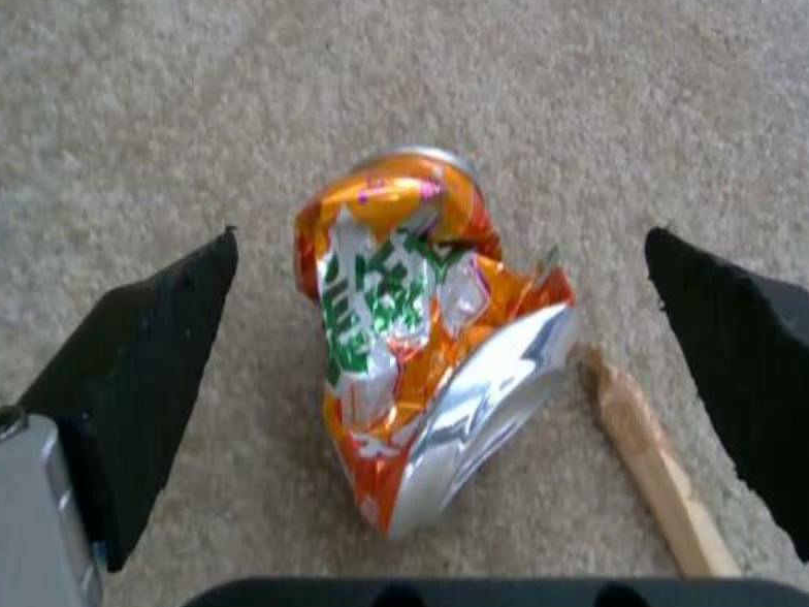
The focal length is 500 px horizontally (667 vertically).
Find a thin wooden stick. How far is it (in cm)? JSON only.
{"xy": [656, 468], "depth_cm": 16.2}
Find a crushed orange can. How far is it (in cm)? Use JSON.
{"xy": [422, 334], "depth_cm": 13.5}
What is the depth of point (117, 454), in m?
0.07
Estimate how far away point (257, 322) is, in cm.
17.3
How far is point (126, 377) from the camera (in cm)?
7.6
